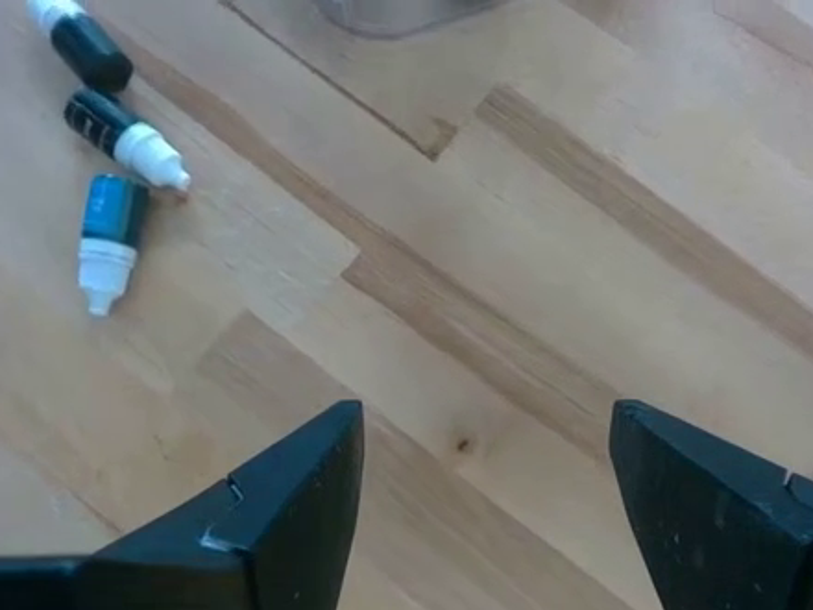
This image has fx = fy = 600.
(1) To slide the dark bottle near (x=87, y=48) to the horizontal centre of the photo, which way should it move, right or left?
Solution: Right.
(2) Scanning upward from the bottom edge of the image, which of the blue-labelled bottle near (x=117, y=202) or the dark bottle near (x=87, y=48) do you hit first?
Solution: The blue-labelled bottle.
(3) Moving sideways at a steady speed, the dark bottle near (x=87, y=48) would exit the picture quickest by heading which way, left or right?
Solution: Left.
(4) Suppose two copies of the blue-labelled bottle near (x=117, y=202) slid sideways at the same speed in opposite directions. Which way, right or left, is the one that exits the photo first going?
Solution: Left.
